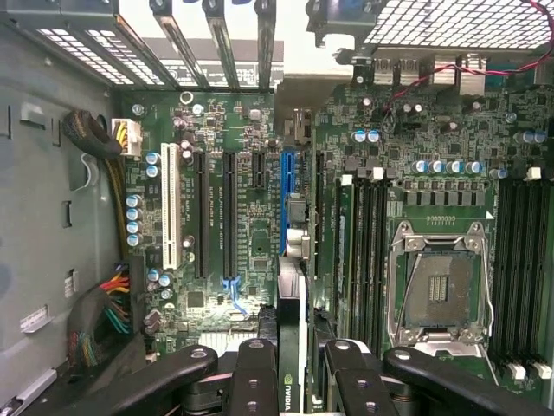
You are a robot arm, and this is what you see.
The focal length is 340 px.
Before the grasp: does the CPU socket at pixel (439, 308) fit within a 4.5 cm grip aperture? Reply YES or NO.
NO
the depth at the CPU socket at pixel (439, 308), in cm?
25.8
